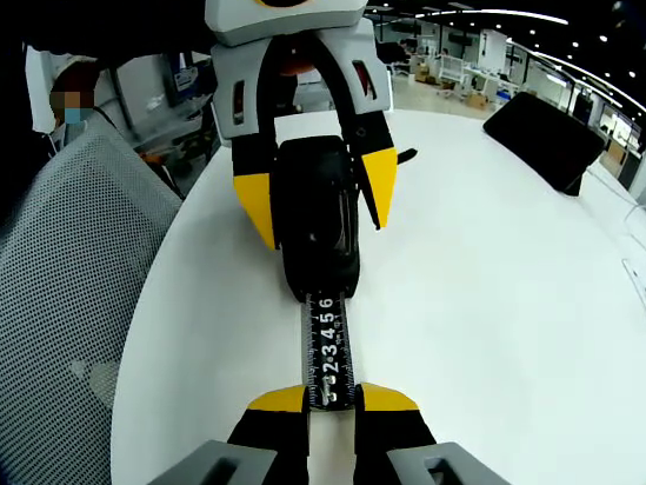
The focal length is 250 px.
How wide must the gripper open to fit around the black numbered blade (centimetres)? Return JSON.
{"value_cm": 2.3}
